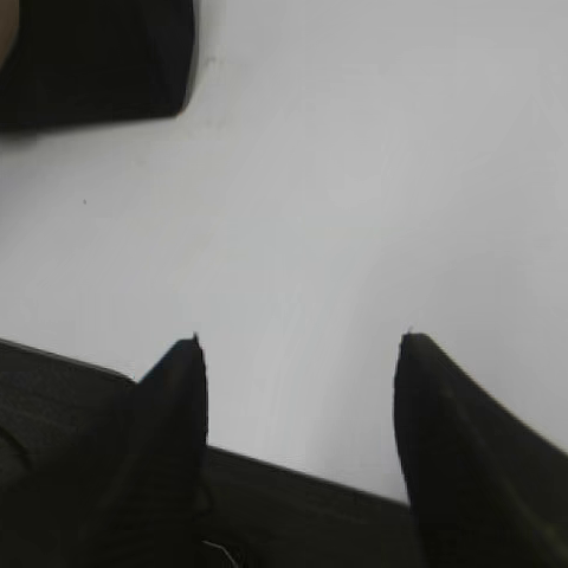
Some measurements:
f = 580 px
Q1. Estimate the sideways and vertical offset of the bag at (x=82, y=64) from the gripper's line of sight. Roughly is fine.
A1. left 13 cm, up 3 cm

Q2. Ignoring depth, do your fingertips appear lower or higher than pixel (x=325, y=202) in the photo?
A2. lower

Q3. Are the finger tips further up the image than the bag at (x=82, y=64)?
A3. no

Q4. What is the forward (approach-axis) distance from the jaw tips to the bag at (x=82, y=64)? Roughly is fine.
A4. around 28 cm

